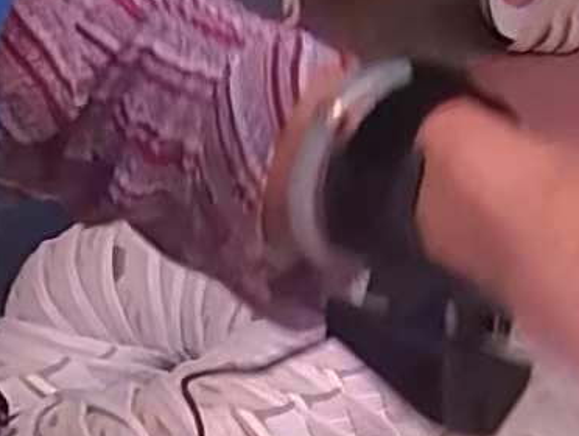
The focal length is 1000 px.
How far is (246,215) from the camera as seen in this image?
321 mm

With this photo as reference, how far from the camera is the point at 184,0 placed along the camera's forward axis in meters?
0.343

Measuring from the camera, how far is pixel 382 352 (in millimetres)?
301

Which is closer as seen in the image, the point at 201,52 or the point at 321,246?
the point at 321,246

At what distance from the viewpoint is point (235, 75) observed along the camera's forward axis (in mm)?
318

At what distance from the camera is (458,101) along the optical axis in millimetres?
276

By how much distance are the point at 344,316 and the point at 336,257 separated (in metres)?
0.030

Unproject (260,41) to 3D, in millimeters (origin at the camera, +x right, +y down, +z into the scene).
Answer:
(-9, -56, 322)

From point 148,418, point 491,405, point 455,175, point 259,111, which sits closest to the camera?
point 455,175

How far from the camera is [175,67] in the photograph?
332mm

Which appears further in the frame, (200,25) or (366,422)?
(366,422)

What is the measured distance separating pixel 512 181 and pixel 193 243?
0.476 feet

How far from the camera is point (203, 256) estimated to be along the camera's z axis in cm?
35.1

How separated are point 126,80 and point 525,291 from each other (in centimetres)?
17.0

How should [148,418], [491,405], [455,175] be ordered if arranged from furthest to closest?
[148,418], [491,405], [455,175]

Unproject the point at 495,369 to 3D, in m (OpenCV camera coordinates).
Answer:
(0.059, 0.043, 0.283)

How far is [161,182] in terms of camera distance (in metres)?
0.343

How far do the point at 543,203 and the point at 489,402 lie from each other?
0.075 metres

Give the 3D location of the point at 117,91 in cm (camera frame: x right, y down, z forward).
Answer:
(-5.8, -4.3, 34.9)

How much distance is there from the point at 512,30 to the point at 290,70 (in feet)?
4.845

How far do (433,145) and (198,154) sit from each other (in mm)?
93

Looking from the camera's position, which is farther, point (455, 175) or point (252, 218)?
point (252, 218)

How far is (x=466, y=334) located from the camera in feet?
0.944
